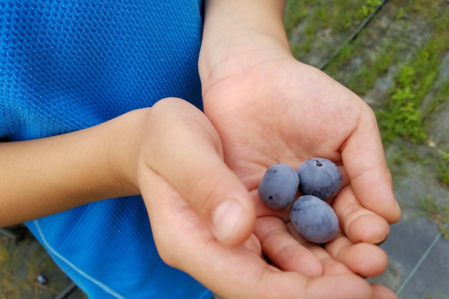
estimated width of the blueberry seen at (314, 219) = 2 cm
